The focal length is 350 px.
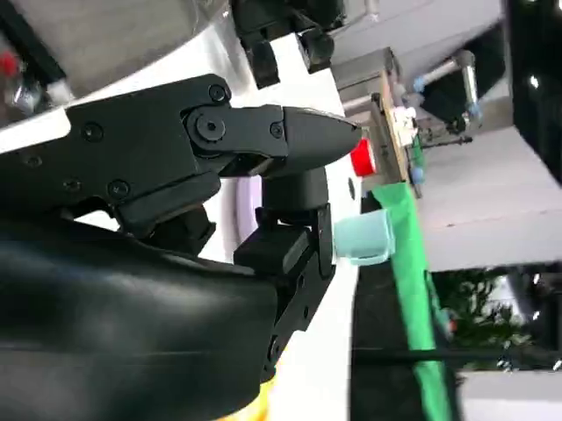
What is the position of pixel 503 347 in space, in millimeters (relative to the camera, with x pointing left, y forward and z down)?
(-453, 693, 274)

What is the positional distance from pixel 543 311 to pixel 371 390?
16.270ft

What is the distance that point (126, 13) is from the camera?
1324 mm

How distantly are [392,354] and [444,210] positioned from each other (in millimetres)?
1928

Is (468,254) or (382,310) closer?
(382,310)

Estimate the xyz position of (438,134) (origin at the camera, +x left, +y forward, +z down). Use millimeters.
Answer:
(-1144, 2486, -577)

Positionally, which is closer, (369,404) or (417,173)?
(369,404)

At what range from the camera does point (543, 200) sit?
2204 millimetres

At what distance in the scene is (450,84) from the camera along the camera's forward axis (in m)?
2.364

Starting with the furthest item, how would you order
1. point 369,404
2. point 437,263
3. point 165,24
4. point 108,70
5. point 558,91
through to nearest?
point 558,91 → point 437,263 → point 165,24 → point 108,70 → point 369,404

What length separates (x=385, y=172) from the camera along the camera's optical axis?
6.529 ft

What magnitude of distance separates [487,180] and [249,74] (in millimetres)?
2582

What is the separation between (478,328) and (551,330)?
159.7cm

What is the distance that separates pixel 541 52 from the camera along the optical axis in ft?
9.761

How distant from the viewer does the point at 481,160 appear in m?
2.627

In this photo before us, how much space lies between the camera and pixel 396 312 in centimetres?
85.3

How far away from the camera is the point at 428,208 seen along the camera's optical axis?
2503 mm

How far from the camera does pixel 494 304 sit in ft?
11.599

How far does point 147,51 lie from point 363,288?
1240mm

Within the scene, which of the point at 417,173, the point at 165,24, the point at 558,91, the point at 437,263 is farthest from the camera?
the point at 558,91

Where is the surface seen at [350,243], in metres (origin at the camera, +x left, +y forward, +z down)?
(-0.115, 0.570, 0.049)

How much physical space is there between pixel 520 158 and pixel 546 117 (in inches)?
46.76
